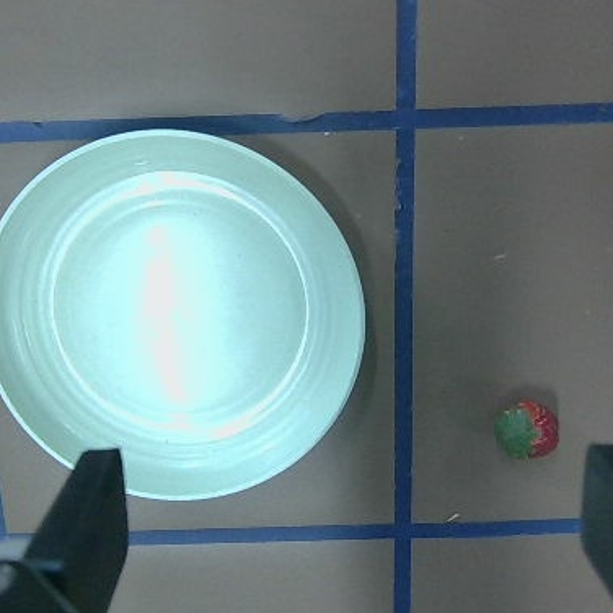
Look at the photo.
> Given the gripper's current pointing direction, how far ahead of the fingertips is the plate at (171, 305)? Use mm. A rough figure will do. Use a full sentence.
The plate lies ahead of the gripper tips, along the gripper axis, by 248 mm.
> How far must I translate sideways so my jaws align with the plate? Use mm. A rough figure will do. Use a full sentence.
The lateral move that lines the hand up with the plate is 85 mm left.
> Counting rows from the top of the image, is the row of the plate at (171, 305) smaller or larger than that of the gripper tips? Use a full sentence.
The row number is smaller for the plate at (171, 305).
